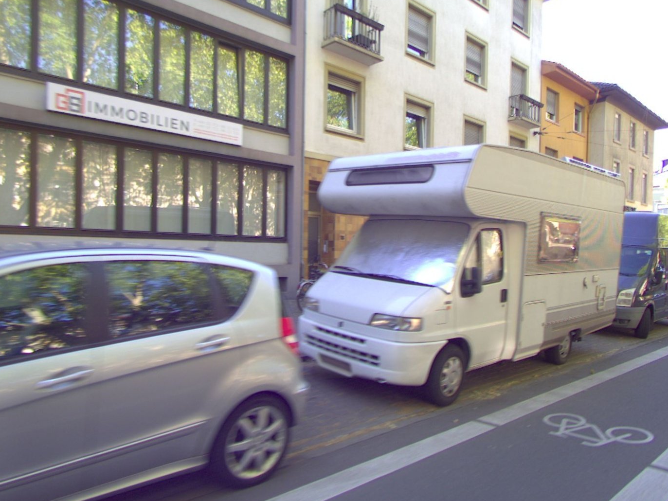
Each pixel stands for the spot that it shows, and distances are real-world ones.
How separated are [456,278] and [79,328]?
362 centimetres

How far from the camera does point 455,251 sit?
5.65 metres

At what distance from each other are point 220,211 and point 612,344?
8.76 m

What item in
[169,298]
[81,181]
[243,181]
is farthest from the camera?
[243,181]

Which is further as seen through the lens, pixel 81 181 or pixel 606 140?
pixel 606 140

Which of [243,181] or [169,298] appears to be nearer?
[169,298]

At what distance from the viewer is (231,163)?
12.1 meters

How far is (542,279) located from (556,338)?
1079 millimetres

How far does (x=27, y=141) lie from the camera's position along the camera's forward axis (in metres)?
8.84

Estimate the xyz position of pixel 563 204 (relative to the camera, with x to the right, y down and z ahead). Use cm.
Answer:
(307, -60, 669)

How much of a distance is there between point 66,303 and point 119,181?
675 cm

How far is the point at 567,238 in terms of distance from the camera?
7.03 metres

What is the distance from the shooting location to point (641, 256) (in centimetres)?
1159

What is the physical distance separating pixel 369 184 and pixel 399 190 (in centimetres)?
47

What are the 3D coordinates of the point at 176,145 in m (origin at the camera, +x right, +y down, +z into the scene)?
(-3.51, -2.25, 10.59)

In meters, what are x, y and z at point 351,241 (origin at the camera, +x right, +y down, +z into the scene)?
(0.22, -0.12, 6.52)

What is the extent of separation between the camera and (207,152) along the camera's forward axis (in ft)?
36.9

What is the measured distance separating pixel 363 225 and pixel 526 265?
2.11 meters

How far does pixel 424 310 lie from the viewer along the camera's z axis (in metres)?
5.02

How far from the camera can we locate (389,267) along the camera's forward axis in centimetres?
572

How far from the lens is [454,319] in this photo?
5.23 m

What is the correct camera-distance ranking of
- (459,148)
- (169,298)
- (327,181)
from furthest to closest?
(327,181)
(459,148)
(169,298)

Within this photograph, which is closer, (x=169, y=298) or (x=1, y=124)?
(x=169, y=298)
